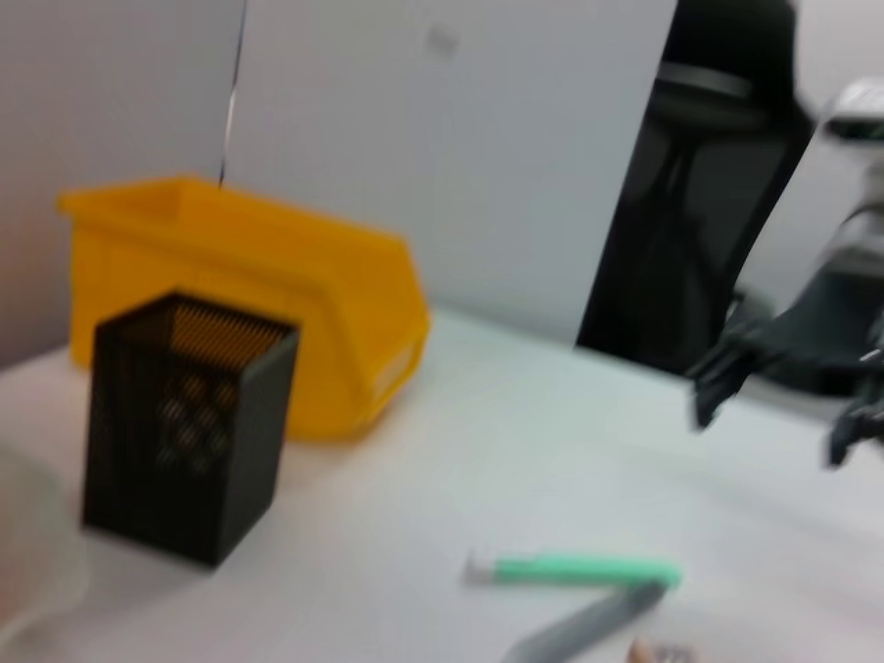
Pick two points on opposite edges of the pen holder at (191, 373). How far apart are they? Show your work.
Physical span ≈ 14.3 cm
Edge pixels: (165, 550), (202, 301)
Span in pixels = √((202 - 165)² + (550 - 301)²) = 252 px
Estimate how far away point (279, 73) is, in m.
0.822
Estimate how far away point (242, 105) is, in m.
0.835
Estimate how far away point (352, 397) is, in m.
0.552
